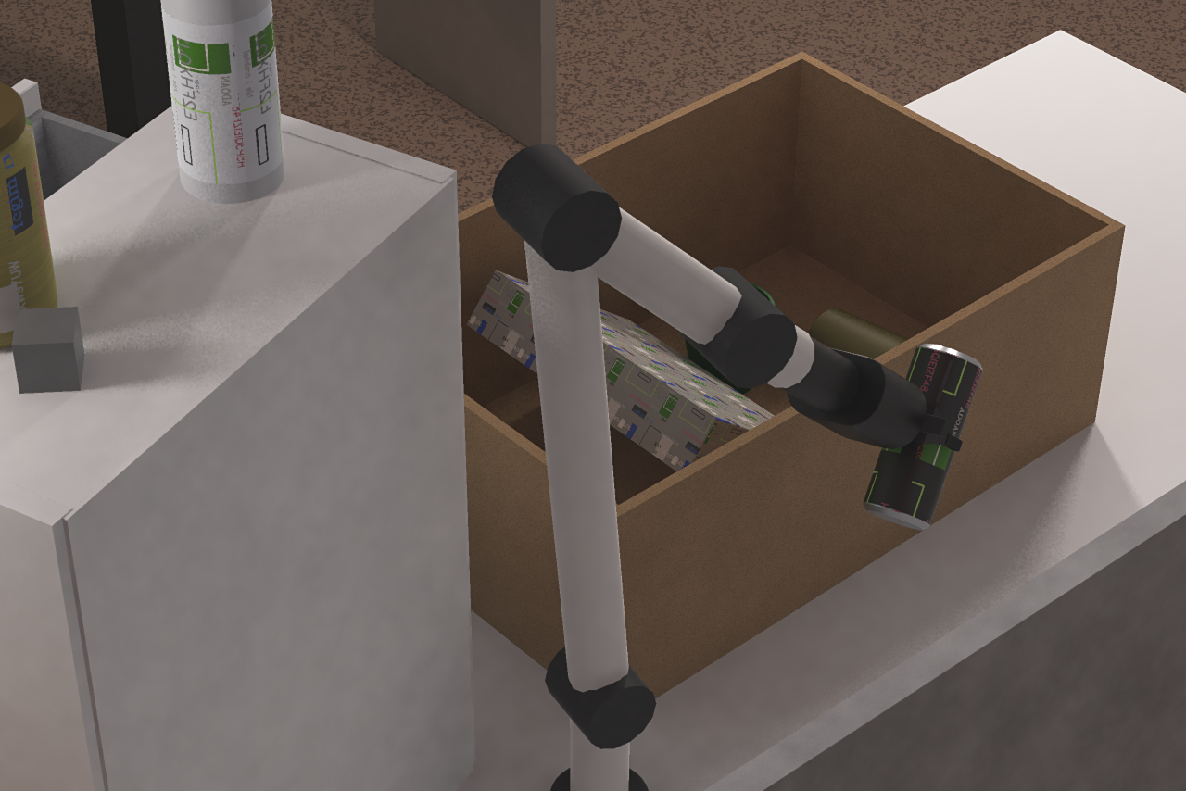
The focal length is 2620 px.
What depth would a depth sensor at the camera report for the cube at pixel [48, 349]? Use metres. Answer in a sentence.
The z-distance from the camera to the cube at pixel [48, 349] is 1.53 m.
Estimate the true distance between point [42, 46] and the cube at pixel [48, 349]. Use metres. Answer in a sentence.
The straight-line distance between point [42, 46] and the cube at pixel [48, 349] is 3.32 m.
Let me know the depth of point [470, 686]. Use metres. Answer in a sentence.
Point [470, 686] is at a depth of 2.02 m.
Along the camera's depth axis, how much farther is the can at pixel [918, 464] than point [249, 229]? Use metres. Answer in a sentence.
The additional distance from the camera to the can at pixel [918, 464], beyond point [249, 229], is 0.26 m.
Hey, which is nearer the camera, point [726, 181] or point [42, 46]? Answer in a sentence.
Of point [726, 181] and point [42, 46], the one in front from the camera's view is point [726, 181].
